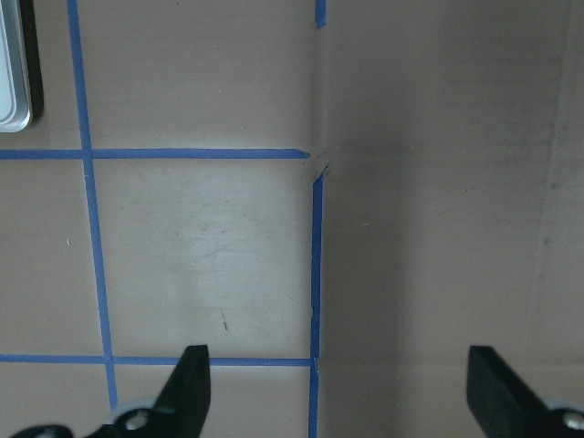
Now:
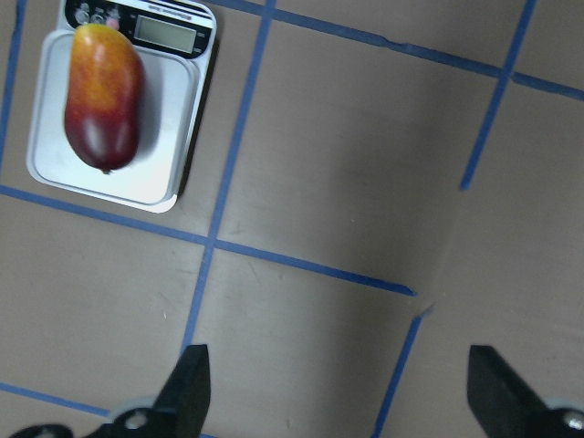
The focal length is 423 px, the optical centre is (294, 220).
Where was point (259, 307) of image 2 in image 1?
[157, 210]
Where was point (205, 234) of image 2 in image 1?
[79, 146]
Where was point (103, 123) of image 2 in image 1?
out of view
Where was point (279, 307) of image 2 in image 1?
[177, 205]
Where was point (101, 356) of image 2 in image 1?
[21, 300]
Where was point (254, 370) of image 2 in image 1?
[173, 276]
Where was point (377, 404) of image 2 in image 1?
[306, 281]
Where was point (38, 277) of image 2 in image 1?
out of view
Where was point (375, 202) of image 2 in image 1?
[240, 65]
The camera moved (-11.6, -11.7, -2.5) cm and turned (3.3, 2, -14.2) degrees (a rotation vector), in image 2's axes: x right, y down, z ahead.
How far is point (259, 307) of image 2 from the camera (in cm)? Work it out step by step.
Same point in image 1: (157, 210)
Lens distortion: small
Corrected for the turn = (157, 210) rotated by (-3.3, -2, 14.2) degrees = (145, 199)
Parallax in x = 145 - 259 = -114 px
Pixels from centre = 145 - 294 = -149 px
Depth = (focal length * move right - pixels from centre * move ahead) / parallax = (423 * (-11.6) - (-149) * (-2.5)) / (-114) = (-4906.8 - 372.5) / (-114) = -5279.3 / (-114) = 46.3 cm
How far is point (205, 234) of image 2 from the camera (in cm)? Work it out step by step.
Same point in image 1: (79, 146)
Lens distortion: small
Corrected for the turn = (79, 146) rotated by (-3.3, -2, 14.2) degrees = (85, 117)
Parallax in x = 85 - 205 = -120 px
Pixels from centre = 85 - 294 = -209 px
Depth = (focal length * move right - pixels from centre * move ahead) / parallax = (423 * (-11.6) - (-209) * (-2.5)) / (-120) = (-4906.8 - 522.5) / (-120) = -5429.3 / (-120) = 45.2 cm
